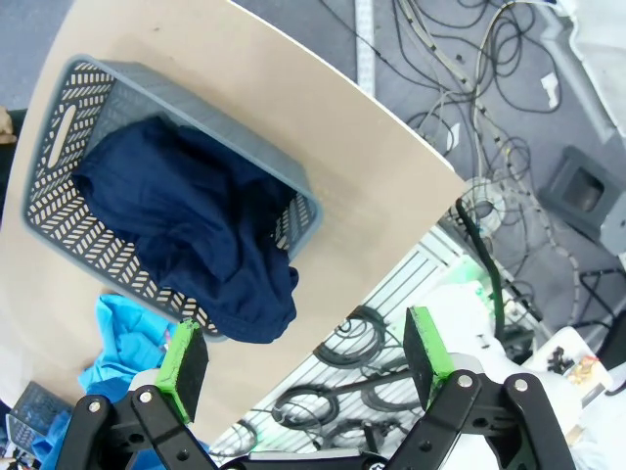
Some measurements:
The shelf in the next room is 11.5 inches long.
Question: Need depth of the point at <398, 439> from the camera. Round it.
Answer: 99 cm

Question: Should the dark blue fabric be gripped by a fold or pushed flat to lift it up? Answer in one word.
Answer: Fold

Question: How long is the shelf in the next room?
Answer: The shelf in the next room is 11.5 inches long.

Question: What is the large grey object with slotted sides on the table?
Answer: It is a plastic basket.

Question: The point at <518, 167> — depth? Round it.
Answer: 134 cm

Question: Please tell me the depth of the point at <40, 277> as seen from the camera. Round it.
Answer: 50 cm

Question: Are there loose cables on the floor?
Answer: Yes, there are loose cables on the floor.

